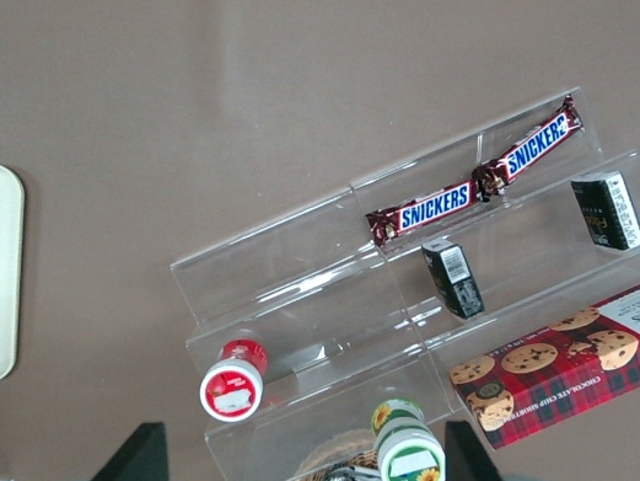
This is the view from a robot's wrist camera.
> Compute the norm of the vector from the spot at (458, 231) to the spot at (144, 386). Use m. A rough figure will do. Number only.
0.42
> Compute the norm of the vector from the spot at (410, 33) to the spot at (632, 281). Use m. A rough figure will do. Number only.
0.36
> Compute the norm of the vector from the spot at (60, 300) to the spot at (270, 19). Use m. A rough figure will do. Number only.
0.40
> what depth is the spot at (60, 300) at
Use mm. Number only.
584
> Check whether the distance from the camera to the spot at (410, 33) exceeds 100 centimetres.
No.
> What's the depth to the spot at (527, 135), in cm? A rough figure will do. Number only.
51
